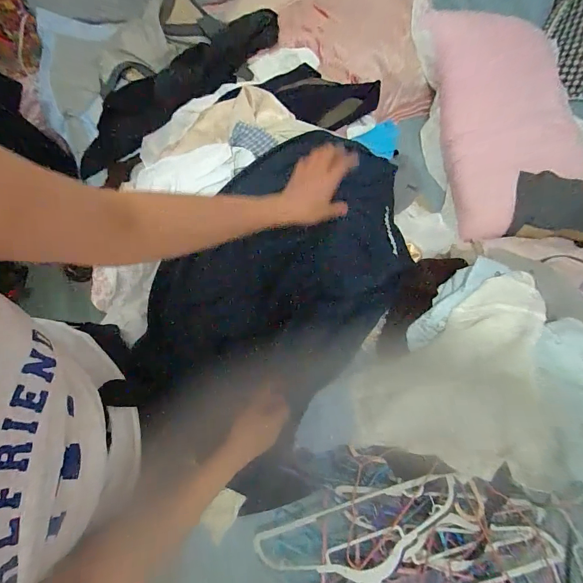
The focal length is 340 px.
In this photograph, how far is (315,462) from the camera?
0.707 m

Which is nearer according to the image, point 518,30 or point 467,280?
point 467,280

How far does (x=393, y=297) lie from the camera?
70.4 centimetres

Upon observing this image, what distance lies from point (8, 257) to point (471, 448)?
29.26 inches

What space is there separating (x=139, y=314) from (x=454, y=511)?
76.1 cm

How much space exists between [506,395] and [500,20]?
1159mm

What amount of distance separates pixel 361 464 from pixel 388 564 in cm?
16.3

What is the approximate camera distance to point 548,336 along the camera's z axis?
614 millimetres

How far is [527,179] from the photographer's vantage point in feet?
2.887

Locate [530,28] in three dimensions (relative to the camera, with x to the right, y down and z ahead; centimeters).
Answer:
(73.3, -81.5, 112.0)

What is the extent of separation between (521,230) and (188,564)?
3.465 ft

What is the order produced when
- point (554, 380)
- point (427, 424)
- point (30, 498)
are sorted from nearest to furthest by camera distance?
1. point (30, 498)
2. point (554, 380)
3. point (427, 424)

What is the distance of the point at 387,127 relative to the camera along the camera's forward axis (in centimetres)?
75.0

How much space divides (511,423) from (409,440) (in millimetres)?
174

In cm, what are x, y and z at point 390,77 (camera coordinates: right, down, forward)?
(26.7, -59.2, 96.8)

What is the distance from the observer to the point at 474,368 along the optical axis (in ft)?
2.104

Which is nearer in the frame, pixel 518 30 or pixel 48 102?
pixel 48 102

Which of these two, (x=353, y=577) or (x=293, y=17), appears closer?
(x=353, y=577)

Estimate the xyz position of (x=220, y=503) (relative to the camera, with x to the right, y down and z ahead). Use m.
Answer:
(-0.148, 0.435, 0.691)

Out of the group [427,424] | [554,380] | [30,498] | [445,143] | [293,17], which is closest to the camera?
[30,498]

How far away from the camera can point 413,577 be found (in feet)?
2.186

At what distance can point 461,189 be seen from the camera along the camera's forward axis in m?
1.024

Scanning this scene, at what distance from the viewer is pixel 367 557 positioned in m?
0.653
